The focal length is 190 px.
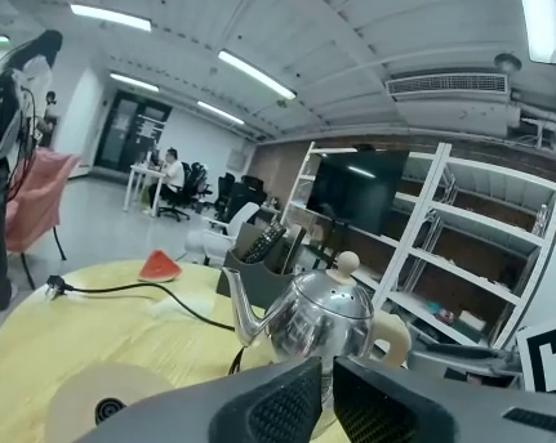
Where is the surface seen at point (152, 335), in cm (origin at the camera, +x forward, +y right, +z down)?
(25.2, -19.9, 16.0)

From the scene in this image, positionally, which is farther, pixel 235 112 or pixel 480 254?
pixel 235 112

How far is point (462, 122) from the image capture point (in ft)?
4.84

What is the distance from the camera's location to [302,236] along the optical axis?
449 mm

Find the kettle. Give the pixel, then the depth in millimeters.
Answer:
[319,313], 166 millimeters

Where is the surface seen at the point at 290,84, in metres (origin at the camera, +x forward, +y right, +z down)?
(3.157, 0.118, -2.373)

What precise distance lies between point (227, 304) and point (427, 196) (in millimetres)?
1639

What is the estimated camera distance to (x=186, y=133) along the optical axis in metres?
5.34

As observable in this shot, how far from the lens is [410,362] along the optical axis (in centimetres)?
13.9

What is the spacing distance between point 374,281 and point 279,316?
5.472 feet

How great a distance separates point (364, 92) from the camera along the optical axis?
98.12 inches

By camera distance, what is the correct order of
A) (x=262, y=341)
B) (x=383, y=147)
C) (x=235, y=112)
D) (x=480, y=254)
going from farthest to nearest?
1. (x=235, y=112)
2. (x=383, y=147)
3. (x=480, y=254)
4. (x=262, y=341)

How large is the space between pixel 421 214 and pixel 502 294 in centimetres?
86.3

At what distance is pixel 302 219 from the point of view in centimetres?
359.8

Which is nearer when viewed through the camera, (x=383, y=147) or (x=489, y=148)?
(x=489, y=148)

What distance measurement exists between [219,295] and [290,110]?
14.872 feet

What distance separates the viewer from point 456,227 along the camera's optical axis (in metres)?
1.45

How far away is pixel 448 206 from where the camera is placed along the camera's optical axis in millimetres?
1147
